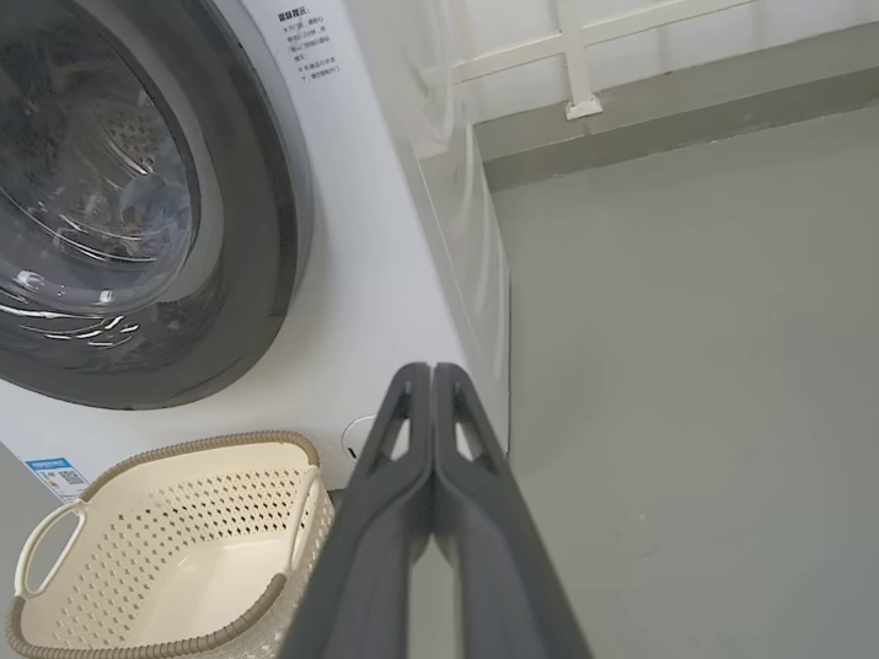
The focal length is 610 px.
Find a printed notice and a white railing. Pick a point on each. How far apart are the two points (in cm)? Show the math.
Printed notice: pixel (306, 32), depth ≈ 39.8 cm
White railing: pixel (546, 47), depth ≈ 113.7 cm
Offset in the image plane ≈ 42.7 cm
Depth offset = 113.7 − 39.8 = 73.9 cm
Straight-line distance = √(offset in the image plane² + depth offset²) = √(42.7² + 73.9²) = 85.3 cm
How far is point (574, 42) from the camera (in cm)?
113.1
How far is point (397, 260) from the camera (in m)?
0.486
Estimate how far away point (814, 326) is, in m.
0.678
